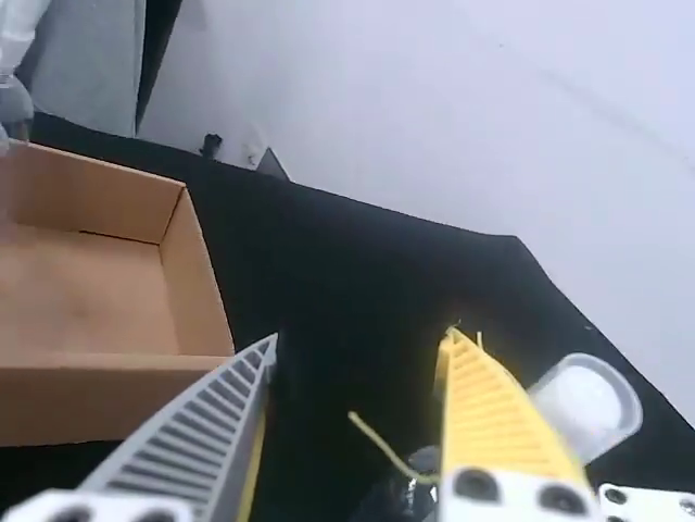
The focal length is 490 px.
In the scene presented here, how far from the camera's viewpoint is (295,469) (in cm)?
26.7

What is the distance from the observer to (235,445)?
8.9 centimetres

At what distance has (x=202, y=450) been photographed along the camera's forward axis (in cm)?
8.6

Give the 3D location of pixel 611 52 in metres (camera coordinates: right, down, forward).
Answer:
(0.358, -0.260, 0.638)

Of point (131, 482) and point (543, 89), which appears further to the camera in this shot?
point (543, 89)

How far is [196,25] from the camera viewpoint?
142.6cm

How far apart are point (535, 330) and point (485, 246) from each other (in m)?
0.186

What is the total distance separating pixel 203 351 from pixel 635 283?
58.6 cm

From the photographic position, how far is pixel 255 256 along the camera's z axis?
41.9cm

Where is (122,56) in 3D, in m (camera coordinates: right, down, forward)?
(-0.233, -0.218, 0.544)

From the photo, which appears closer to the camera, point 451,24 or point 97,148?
point 97,148

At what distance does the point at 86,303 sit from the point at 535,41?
690 millimetres

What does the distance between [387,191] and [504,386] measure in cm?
84.0

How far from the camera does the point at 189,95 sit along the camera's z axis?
4.885 feet

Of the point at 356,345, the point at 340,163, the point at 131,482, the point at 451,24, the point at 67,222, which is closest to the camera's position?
the point at 131,482

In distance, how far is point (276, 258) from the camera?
43.3 cm

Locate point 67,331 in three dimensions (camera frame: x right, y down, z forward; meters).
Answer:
(-0.145, 0.041, 0.268)

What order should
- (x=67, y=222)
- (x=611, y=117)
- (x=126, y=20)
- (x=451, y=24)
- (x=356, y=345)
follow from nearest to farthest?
(x=67, y=222)
(x=356, y=345)
(x=126, y=20)
(x=611, y=117)
(x=451, y=24)

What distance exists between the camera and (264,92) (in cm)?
120.7

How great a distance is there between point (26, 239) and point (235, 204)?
0.199 meters

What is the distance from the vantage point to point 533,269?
738mm

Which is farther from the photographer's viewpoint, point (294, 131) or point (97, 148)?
point (294, 131)

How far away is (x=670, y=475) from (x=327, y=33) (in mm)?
938
